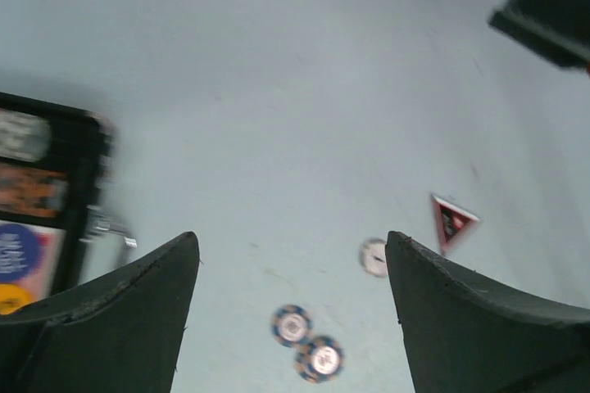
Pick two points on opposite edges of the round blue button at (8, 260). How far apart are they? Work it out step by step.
Physical size ≈ 4.6 cm
Endpoints: (8, 223), (8, 282)
Size in pixels = 282 − 223 = 59 px
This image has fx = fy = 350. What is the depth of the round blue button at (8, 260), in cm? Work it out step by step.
Depth = focal length × physical size / size in pixels = 350 × 4.6 / 59 = 27.3 cm
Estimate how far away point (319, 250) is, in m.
0.375
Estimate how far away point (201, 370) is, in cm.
33.2
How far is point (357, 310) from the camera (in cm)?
37.7
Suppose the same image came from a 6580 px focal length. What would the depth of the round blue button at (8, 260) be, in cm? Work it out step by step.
Depth = focal length × physical size / size in pixels = 6580 × 4.6 / 59 = 513.0 cm
